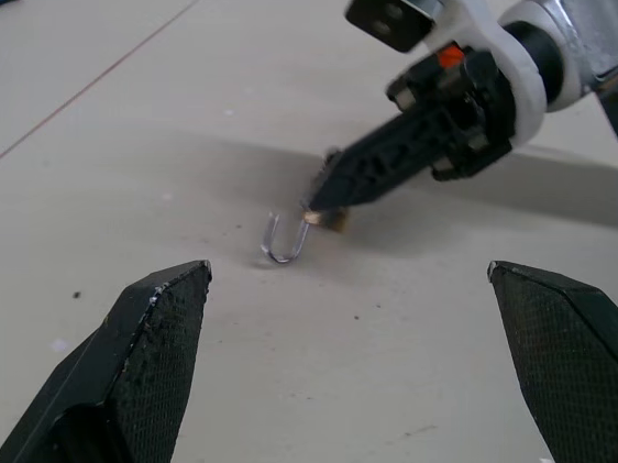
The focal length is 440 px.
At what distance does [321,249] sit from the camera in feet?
0.686

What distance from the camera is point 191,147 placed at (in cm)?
25.2

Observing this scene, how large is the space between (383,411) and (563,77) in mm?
172

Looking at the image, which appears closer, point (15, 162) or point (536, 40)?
point (536, 40)

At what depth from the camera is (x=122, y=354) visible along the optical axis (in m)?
0.062

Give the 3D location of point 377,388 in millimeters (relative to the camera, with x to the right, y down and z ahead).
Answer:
(26, 60, 163)

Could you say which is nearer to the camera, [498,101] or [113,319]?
[113,319]

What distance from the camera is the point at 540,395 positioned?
8.0 centimetres

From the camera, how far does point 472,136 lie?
18.8 cm

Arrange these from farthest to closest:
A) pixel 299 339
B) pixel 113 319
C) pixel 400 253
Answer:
pixel 400 253
pixel 299 339
pixel 113 319

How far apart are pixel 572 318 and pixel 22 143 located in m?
0.275

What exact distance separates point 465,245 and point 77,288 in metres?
0.182

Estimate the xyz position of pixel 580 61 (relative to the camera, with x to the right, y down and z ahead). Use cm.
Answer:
(12.4, -7.8, 19.8)

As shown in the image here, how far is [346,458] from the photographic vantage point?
0.143m

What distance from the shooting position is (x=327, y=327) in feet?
0.591

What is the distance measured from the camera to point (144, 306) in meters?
0.071

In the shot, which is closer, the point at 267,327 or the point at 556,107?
the point at 267,327

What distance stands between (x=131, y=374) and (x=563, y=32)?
22.3 cm

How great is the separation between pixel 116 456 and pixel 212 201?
0.562 ft

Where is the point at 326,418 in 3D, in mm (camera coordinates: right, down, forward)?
(6, 66, 152)

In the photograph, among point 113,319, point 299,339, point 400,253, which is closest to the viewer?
point 113,319

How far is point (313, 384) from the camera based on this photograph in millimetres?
161

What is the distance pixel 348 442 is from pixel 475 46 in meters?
0.169
